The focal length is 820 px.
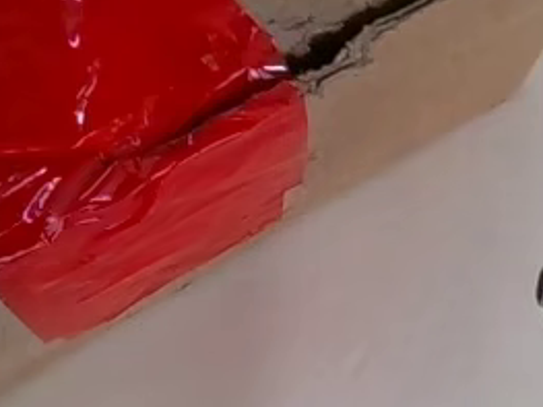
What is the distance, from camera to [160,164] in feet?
0.324

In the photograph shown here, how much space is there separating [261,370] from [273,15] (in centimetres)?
6.4

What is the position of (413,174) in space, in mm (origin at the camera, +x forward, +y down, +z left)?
(150, -5, -26)

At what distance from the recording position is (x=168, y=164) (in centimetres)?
9.9

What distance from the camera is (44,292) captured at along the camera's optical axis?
10.8cm

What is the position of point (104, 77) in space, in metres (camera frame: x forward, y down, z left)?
(0.101, -0.016, 0.021)

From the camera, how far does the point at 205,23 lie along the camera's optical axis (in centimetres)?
10.4

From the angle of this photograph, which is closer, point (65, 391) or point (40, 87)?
point (40, 87)

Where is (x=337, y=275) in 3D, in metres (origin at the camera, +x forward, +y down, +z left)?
(0.145, 0.013, -0.011)

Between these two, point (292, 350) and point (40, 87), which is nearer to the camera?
point (40, 87)

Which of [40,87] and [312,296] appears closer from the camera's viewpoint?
[40,87]

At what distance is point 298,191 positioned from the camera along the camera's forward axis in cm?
12.9

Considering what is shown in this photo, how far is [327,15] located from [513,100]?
61mm

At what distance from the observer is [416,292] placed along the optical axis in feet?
0.466

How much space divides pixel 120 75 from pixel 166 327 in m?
0.058

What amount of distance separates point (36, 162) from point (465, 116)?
0.081 meters

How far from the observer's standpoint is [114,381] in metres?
0.142

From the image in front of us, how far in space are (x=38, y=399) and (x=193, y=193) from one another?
0.058m

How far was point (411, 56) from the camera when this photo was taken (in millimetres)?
115

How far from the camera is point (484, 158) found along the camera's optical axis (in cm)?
15.0

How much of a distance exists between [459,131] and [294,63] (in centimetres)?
5.5
